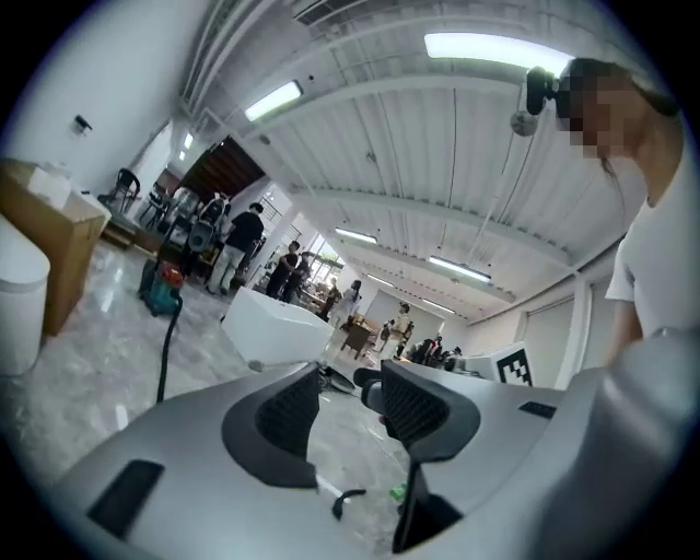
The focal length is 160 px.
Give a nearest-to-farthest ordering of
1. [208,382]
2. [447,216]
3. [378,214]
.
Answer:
[208,382]
[447,216]
[378,214]

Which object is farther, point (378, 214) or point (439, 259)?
point (378, 214)

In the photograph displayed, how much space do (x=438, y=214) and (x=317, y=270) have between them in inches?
161.76

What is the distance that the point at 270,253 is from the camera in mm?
3944

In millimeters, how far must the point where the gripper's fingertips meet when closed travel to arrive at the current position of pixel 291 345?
2023

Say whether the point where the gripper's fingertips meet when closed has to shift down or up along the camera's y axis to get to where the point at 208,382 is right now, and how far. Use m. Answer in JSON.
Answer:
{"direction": "down", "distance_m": 0.692}

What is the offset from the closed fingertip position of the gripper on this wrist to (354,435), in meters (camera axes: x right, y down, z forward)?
(0.048, 1.297, 1.027)

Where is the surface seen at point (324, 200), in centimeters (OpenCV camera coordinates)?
(-53.2, -178.7, 341.0)

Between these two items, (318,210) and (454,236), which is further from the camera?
(318,210)

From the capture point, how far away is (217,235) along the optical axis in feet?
7.856

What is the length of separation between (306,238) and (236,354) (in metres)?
4.492

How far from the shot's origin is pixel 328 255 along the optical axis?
5526 mm

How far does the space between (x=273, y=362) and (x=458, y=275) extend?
380.8 cm

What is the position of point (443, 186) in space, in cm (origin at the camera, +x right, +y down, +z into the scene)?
(123.8, -124.5, 181.2)

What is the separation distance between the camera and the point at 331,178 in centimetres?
285.0

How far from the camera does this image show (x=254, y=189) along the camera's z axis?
3524 mm

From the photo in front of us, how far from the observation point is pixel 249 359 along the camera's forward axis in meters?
1.433

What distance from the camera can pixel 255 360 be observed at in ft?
4.662

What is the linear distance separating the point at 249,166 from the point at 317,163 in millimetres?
1993

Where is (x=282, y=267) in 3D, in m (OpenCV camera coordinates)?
(-1.395, -0.306, 3.373)

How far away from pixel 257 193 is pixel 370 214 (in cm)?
272.3

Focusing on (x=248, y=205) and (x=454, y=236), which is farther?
(x=248, y=205)

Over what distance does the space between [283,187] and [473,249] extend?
13.619 feet

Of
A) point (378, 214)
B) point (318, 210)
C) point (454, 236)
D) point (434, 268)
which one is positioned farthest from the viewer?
point (318, 210)

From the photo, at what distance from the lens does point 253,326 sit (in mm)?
1537

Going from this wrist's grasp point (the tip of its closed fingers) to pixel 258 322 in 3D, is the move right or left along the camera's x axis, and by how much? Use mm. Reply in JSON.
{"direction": "left", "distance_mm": 912}

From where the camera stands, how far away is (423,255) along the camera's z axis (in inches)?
147.05
